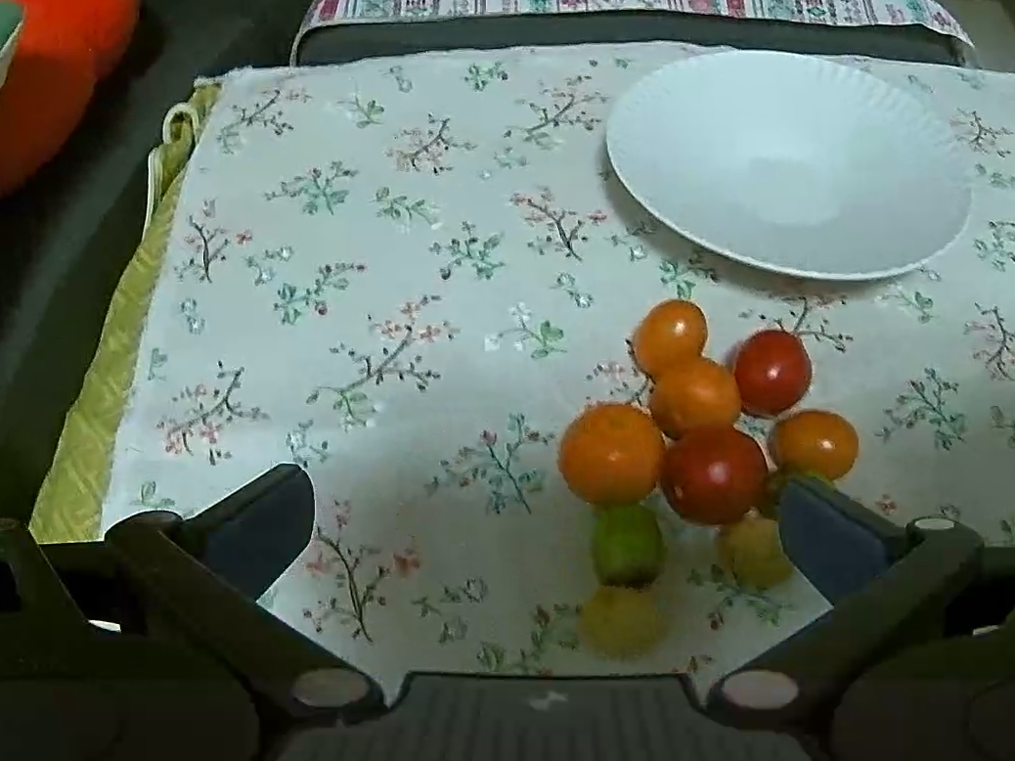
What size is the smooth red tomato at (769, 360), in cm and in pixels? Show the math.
True size ≈ 3.6 cm
Edges: (761, 330), (784, 409)
Apparent size = √((784 - 761)² + (409 - 330)²) = 82 px
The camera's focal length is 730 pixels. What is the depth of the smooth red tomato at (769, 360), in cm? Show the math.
Depth = focal length · true size / apparent size = 730 · 3.6 / 82 = 32.0 cm
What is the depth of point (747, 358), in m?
0.30
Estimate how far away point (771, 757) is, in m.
0.05
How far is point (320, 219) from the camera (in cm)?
40.6
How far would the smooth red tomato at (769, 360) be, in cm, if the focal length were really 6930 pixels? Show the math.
Depth = focal length · true size / apparent size = 6930 · 3.6 / 82 = 304.2 cm
